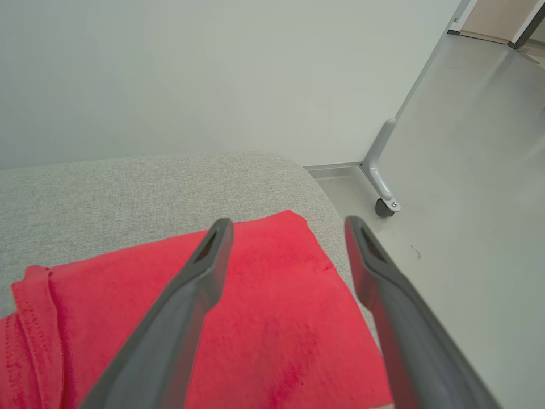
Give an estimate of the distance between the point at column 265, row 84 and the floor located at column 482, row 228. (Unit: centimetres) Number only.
88
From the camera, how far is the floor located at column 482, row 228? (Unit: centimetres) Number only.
94
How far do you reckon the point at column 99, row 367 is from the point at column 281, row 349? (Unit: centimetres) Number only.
10
